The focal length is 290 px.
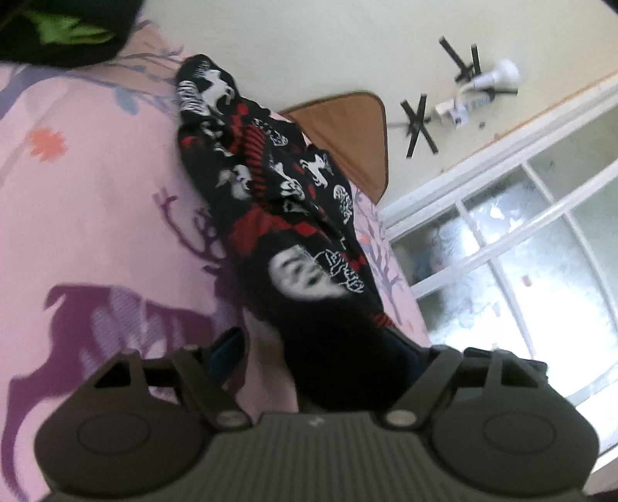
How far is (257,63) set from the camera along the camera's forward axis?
0.421m

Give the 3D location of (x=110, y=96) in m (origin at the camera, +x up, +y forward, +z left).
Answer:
(0.156, 0.178, 0.193)

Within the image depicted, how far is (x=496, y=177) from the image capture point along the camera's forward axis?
2.481 ft

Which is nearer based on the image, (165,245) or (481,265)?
(165,245)

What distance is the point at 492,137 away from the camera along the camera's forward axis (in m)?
0.720

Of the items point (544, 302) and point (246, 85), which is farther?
point (544, 302)

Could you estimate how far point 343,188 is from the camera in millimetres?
479

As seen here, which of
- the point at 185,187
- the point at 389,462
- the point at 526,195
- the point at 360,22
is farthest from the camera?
the point at 526,195

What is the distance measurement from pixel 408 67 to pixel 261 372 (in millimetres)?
627

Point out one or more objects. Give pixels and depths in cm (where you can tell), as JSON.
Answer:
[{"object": "pink bed sheet", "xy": [96, 201], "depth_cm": 14.2}, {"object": "brown headboard", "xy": [347, 128], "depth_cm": 59.2}, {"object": "window", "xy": [521, 251]}]

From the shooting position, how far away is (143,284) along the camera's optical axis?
0.153 metres

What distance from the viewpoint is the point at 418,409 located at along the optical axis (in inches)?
2.42

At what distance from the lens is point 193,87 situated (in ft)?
0.873

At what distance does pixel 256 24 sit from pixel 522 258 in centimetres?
84.0

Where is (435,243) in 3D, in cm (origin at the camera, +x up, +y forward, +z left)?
(6.8, 85.9, -37.6)

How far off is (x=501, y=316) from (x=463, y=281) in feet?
0.508

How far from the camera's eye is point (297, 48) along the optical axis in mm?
413

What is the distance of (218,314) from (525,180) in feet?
3.106
